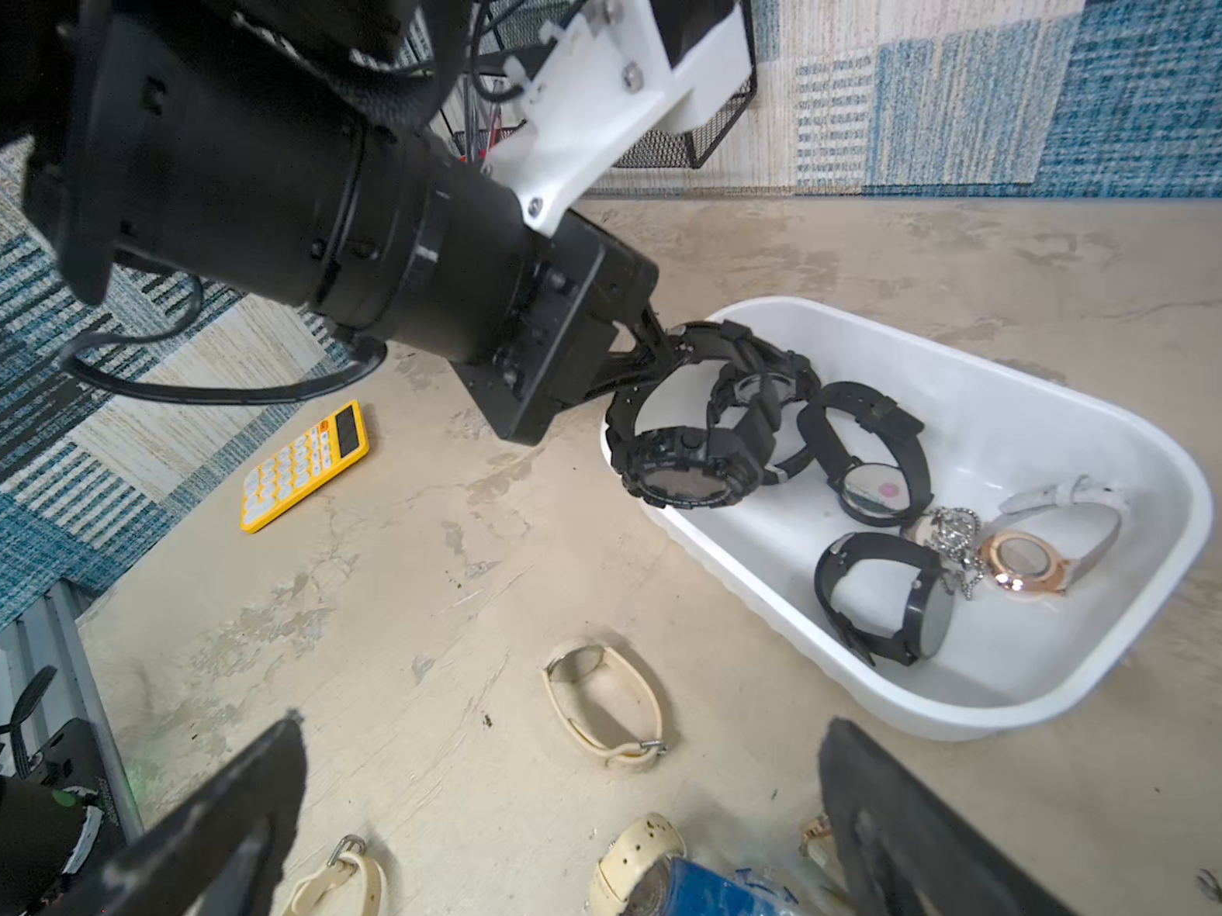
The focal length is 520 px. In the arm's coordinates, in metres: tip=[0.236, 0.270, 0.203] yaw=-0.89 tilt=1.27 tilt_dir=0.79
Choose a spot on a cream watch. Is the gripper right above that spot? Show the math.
Cream watch: at (633, 869)
Where the gripper would land: (688, 882)
Gap right in the image ≈ -0.024 m
Gap up in the image ≈ 0.007 m
Image right, in the arm's axes = (cos(yaw), sin(yaw)) = (cos(-0.89), sin(-0.89)) = (0.629, -0.777)
Image up, in the arm's axes = (-sin(yaw), cos(yaw)) = (0.777, 0.629)
Move = gap right * image right + gap up * image up = -0.024 * (0.629, -0.777) + 0.007 * (0.777, 0.629) = (-0.010, 0.023) m
New position = tip + move = (0.236, 0.270) + (-0.010, 0.023) = (0.226, 0.293) m
Length of the move = sqrt((-0.010)^2 + 0.023^2) = 0.025 m
Lined up (within 0.02 m)? 0.025 >= 0.02, so no
